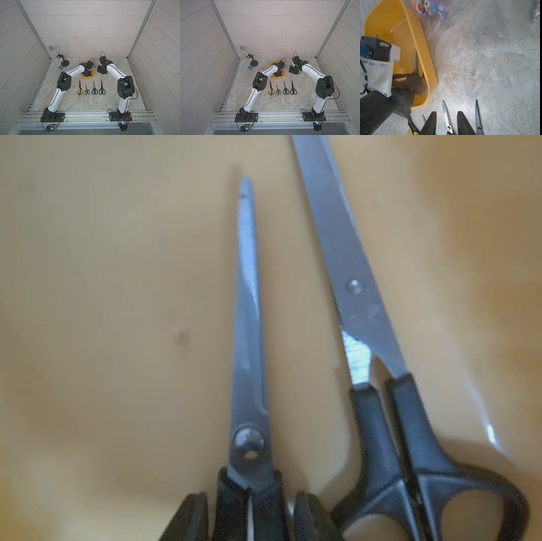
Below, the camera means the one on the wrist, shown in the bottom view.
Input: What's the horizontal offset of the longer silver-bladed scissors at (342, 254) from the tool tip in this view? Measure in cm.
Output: 2.1 cm right.
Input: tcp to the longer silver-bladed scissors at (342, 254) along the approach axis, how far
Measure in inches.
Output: 0.6 in.
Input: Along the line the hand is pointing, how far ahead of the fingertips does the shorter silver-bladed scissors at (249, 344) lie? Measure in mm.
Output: 11 mm.
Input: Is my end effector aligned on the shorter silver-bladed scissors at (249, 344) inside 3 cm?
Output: No.
